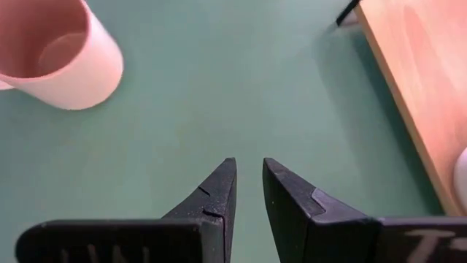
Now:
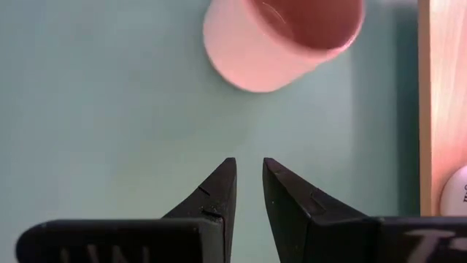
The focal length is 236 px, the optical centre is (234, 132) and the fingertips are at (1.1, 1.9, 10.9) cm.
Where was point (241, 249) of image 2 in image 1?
out of view
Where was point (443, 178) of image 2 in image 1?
[447, 170]
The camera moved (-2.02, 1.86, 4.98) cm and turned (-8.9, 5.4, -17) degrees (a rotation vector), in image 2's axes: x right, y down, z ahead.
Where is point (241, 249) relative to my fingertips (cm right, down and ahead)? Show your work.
Same point in image 1: out of view, so can't triangulate
Estimated depth ≈ 24.2 cm
Right of the camera = (x - centre x) · depth / focal length = (241 - 234) · 24.2 / 236 = 0.7 cm
Down from the camera = (y - centre y) · depth / focal length = (249 - 132) · 24.2 / 236 = 12.0 cm
Offset = (right, down, depth) - fingertips = (0.7, 12.0, 24.2) - (1.1, 1.9, 10.9) = (-0.4, 10.1, 13.3) cm
Between the fingers? no
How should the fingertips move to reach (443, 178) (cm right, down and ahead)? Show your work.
Same point in image 1: (447, 170)
Lens distortion: small
Without the rotation = (447, 170) rotated by (8.9, -5.4, 17) degrees = (392, 183)
Shift in x = 392 - 443 = -51 px
Pixels from centre = 392 - 234 = 158 px
Depth = (focal length · move right - pixels from centre · move ahead) / shift = (236 · (-2.02) - 158 · 4.98) / (-51) = (-476.72 - 786.84) / (-51) = -1263.56 / (-51) = 24.8 cm
Right of the camera ≈ 22.3 cm
Down from the camera ≈ 4.9 cm
Offset = (right, down, depth) - fingertips = (22.3, 4.9, 24.8) - (1.1, 1.9, 10.9) = (21.2, 3.0, 13.9) cm
Between the fingers? no
